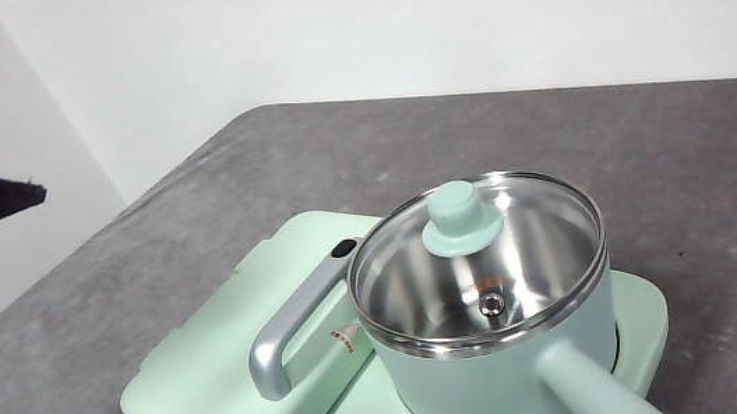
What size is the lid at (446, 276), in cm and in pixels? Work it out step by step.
True size ≈ 15.3 cm
Edge pixels: (360, 312), (599, 214)
Size in the image = √((599 − 360)² + (312 − 214)²) = 258 px
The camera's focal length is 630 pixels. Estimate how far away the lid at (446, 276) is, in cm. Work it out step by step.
Depth = focal length × true size ÷ size in the image = 630 × 15.3 ÷ 258 = 37.4 cm
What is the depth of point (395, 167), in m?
0.792
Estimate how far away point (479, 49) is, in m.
0.830
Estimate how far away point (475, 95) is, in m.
0.865
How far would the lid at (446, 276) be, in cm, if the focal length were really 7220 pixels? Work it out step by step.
Depth = focal length × true size ÷ size in the image = 7220 × 15.3 ÷ 258 = 428.2 cm
